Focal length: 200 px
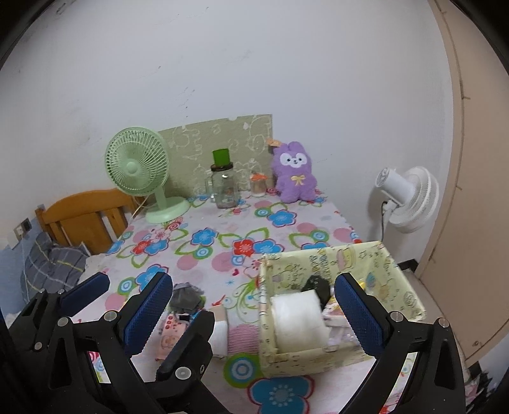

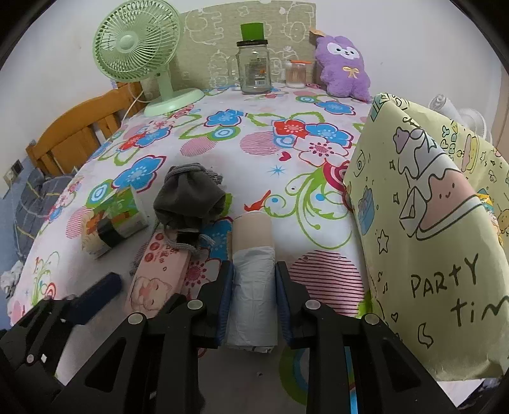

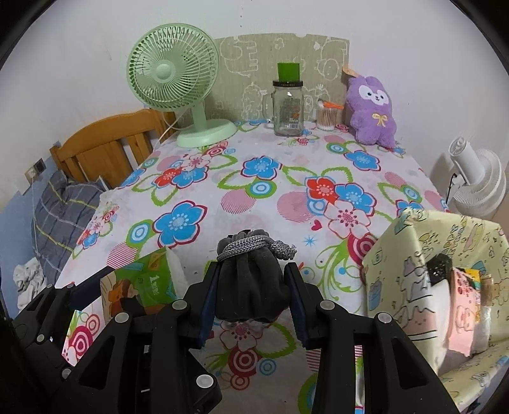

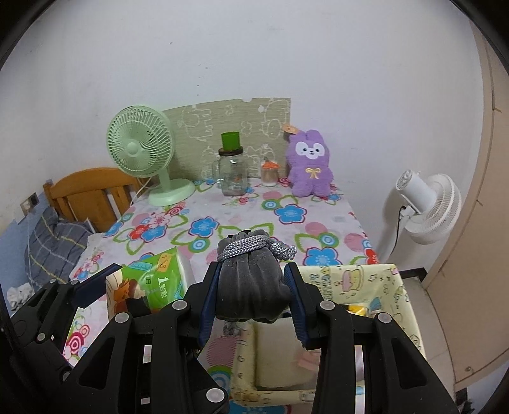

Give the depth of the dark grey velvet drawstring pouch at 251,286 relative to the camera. ~9.9 centimeters
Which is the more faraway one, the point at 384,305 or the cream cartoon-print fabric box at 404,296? the point at 384,305
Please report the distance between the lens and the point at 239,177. ~56.2 centimeters
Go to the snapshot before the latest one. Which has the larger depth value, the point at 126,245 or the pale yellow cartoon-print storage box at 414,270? the point at 126,245
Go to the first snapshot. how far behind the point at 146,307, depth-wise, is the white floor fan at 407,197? ~50.2 centimeters
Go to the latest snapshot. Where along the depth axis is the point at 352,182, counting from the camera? ~68.0 centimeters
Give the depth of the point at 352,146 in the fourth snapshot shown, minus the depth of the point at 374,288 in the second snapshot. 50.7 centimeters
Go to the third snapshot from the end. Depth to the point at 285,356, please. ~9.4 centimeters
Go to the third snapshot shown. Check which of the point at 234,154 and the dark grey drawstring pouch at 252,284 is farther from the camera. the point at 234,154
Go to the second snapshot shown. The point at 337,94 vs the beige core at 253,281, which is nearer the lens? the beige core at 253,281
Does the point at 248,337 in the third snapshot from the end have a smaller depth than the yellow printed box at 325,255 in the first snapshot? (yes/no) yes
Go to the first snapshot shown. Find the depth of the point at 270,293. ~26.4 centimeters
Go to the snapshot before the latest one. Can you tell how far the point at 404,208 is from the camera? ~25.3 centimeters
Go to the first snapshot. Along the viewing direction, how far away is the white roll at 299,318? ~21.5 centimeters
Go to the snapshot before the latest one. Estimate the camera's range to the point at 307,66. ~41.7 centimeters
